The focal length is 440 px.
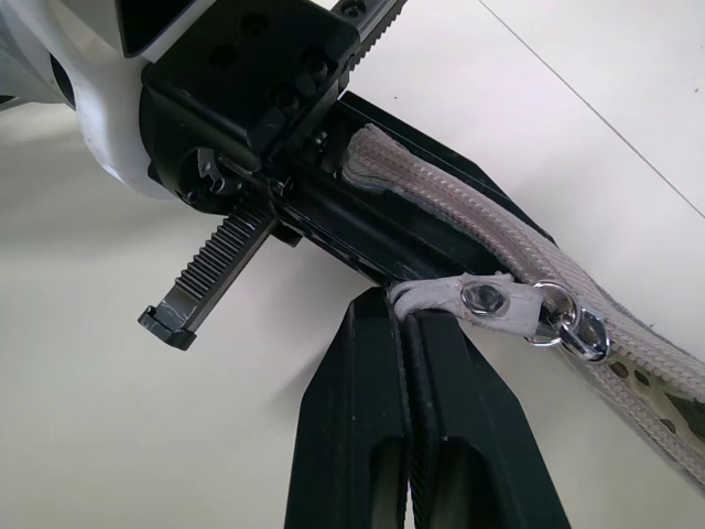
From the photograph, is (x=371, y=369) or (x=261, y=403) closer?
(x=371, y=369)

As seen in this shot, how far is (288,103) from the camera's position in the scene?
0.085 metres

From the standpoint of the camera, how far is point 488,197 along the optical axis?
99 millimetres

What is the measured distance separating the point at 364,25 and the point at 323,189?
0.133 ft

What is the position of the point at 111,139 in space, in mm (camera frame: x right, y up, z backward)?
(-51, 27, -93)

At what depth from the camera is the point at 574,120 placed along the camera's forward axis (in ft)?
0.836

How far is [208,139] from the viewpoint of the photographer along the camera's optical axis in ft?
0.280

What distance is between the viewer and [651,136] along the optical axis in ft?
0.843

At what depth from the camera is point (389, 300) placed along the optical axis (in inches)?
3.26

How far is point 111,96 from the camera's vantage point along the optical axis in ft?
0.285

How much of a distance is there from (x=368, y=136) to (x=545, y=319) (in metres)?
0.055

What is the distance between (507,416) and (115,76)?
93 mm

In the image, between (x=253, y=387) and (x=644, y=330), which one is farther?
(x=253, y=387)

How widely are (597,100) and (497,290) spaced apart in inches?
9.67

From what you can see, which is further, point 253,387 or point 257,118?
point 253,387

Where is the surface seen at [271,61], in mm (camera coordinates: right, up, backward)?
(-15, 40, -85)

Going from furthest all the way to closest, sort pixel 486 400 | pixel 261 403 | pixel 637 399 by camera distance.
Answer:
pixel 261 403, pixel 637 399, pixel 486 400

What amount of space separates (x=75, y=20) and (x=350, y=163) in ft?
0.191

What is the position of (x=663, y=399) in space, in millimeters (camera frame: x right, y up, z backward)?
(61, -26, -83)

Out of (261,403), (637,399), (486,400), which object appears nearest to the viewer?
(486,400)

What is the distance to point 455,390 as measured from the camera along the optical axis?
6.3 centimetres

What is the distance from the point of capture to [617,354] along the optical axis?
0.267 feet
